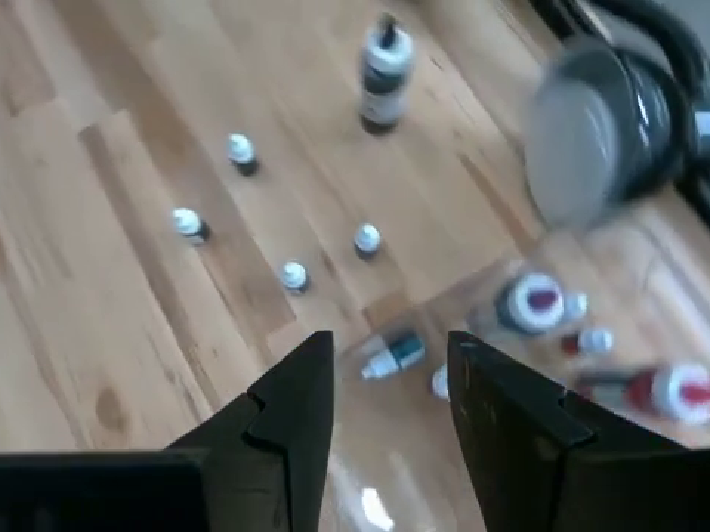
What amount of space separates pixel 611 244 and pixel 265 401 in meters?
0.384

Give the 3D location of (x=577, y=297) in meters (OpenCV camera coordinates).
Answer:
(0.154, 0.022, 0.332)

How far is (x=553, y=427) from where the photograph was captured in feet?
0.207

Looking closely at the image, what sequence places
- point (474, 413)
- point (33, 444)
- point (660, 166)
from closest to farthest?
point (474, 413)
point (660, 166)
point (33, 444)

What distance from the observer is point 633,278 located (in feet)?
1.242

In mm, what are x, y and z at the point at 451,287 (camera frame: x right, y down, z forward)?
(75, 17, 375)

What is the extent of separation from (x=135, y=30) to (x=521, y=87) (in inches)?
13.53

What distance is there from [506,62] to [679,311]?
0.821ft

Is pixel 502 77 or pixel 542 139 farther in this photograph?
pixel 502 77

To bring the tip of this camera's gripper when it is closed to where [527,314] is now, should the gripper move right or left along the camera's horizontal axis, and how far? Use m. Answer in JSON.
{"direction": "right", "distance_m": 0.088}

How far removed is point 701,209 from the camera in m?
0.385

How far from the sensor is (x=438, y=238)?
0.384 metres

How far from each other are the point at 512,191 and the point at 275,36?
24.6 cm

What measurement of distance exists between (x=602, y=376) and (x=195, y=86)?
0.393 meters

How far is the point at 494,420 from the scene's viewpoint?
78mm

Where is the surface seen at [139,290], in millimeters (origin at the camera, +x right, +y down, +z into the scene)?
(-167, 19, 368)

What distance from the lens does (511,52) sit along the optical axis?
0.425 meters

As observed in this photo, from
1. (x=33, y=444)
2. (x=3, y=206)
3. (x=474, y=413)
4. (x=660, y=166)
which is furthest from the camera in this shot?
(x=3, y=206)

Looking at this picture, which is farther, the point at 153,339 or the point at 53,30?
the point at 53,30

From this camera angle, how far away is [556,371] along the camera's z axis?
1.186 feet

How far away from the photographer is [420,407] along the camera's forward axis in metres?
0.354

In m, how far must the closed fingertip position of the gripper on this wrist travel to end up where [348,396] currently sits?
0.257

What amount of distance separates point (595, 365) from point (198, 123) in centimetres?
37.2

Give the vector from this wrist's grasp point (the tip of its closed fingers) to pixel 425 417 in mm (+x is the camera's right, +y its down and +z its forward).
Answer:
(43, 93, 243)

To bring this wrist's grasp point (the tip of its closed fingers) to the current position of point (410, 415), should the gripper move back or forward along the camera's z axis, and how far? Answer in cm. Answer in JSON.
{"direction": "forward", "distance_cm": 24.3}

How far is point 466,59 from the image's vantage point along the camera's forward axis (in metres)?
0.421

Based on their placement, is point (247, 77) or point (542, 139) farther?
point (247, 77)
